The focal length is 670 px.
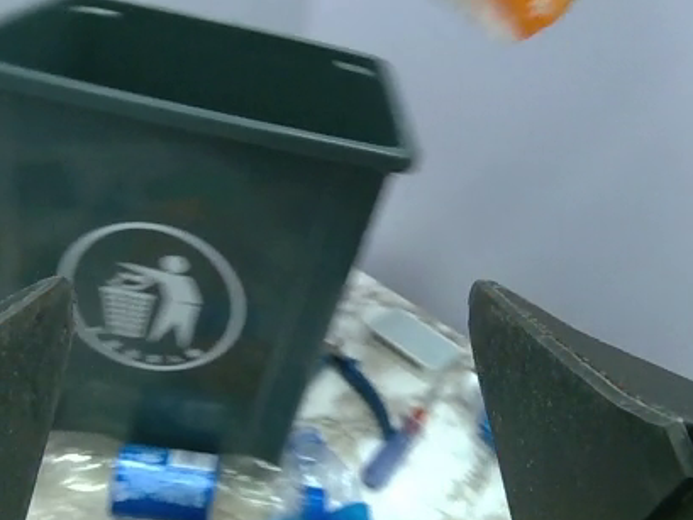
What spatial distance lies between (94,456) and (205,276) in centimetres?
18.1

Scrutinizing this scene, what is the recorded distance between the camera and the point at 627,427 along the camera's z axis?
0.08m

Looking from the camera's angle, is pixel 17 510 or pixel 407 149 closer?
pixel 17 510

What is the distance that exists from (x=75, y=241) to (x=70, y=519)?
230 mm

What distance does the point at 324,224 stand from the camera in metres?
0.43

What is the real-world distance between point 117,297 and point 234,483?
0.633 feet

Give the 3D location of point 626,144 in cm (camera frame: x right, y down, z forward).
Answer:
(30.8, -12.8, 74.5)

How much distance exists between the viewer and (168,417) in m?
0.54

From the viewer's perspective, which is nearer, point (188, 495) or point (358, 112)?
point (188, 495)

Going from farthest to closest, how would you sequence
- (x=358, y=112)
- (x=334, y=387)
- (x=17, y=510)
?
1. (x=334, y=387)
2. (x=358, y=112)
3. (x=17, y=510)

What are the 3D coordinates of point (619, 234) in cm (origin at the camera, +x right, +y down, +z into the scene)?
(31.0, -3.0, 77.7)

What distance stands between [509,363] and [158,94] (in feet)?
1.95

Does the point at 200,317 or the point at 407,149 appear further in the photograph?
the point at 200,317

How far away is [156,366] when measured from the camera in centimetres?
50.9

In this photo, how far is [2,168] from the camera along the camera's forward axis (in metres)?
0.42

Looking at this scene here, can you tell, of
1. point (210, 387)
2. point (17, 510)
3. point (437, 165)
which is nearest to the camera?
point (17, 510)

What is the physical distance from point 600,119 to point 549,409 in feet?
2.36

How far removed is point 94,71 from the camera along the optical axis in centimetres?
62.9

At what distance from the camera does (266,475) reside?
57.3 centimetres

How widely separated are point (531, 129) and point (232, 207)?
1.627 feet

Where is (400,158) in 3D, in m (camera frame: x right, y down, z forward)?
(0.033, -0.063, 0.410)

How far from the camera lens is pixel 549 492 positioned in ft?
0.35

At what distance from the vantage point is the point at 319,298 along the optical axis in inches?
18.70
